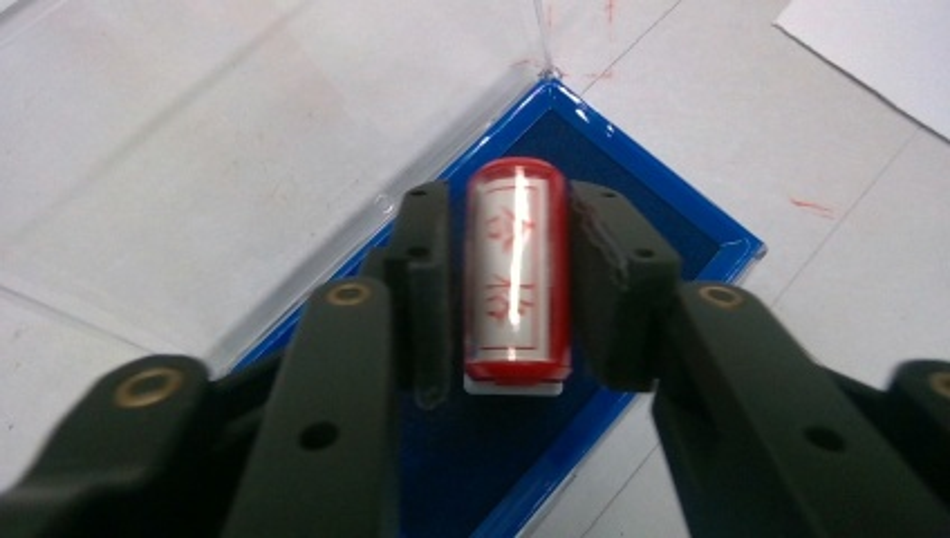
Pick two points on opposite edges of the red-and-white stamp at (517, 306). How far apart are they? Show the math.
True span ~ 5.1 cm
Endpoints: (517, 158), (517, 393)
Apparent span = 393 - 158 = 235 px
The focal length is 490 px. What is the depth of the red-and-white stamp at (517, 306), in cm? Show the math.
Depth = focal length * true span / apparent span = 490 * 5.1 / 235 = 10.6 cm
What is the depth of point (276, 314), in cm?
15.1
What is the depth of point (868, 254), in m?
0.153
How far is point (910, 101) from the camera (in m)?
0.166
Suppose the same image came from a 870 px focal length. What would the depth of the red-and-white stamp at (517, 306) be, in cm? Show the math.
Depth = focal length * true span / apparent span = 870 * 5.1 / 235 = 18.9 cm
